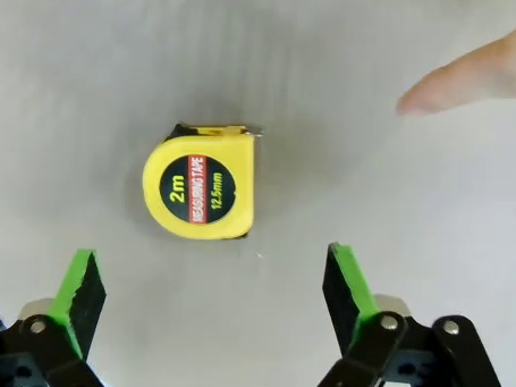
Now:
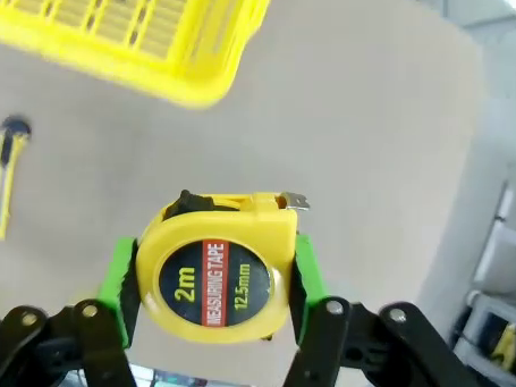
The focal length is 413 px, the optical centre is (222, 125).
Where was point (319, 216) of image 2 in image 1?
[480, 261]
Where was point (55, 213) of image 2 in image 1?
[9, 110]
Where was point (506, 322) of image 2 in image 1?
out of view
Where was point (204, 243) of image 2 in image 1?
moved
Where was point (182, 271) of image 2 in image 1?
moved
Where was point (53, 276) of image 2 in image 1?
out of view
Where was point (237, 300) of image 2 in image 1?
moved
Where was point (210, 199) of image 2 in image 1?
on the gripper
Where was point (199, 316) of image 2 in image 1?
moved
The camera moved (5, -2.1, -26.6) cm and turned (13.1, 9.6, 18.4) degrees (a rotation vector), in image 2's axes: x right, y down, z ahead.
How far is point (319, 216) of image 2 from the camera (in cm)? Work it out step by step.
Match in image 1: (480, 261)
Lens distortion: too large to triangulate
Depth by eye ≈ 52.0 cm
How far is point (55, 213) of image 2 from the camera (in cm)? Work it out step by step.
Match in image 1: (9, 110)
Lens distortion: too large to triangulate
Depth by eye ≈ 45.7 cm
